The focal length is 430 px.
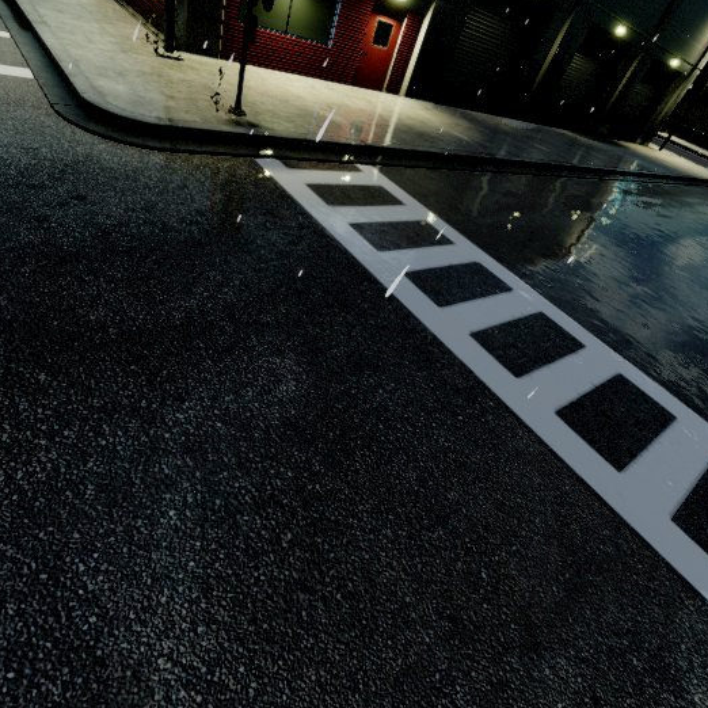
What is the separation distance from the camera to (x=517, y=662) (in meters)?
2.89

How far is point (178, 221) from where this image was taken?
5.53 metres

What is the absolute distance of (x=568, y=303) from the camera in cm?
729

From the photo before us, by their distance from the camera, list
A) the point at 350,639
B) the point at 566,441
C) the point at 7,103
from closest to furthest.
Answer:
the point at 350,639
the point at 566,441
the point at 7,103

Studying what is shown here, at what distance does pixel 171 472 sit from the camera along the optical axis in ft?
10.2

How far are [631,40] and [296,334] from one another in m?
27.4

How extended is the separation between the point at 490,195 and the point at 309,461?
930 cm

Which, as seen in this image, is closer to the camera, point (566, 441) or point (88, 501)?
point (88, 501)

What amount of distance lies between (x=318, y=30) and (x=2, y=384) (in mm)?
13853

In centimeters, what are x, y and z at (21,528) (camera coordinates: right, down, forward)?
(-196, 102, 261)

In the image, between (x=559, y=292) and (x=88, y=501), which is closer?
(x=88, y=501)

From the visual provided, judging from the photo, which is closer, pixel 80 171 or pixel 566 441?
pixel 566 441

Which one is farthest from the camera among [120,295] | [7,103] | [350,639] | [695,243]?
[695,243]

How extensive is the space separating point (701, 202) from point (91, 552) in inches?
1045

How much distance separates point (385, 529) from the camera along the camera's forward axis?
3291 millimetres

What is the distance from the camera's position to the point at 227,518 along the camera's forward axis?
3001mm

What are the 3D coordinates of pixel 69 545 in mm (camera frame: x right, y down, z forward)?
(-1681, 1130, 2614)

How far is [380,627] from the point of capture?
2.80m

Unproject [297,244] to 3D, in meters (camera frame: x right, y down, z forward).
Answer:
(-0.78, -1.53, 6.01)

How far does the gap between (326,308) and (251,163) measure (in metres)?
4.09

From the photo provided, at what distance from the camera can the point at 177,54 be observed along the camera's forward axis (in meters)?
10.2

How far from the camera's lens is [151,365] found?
375cm

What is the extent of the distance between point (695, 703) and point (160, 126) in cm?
911
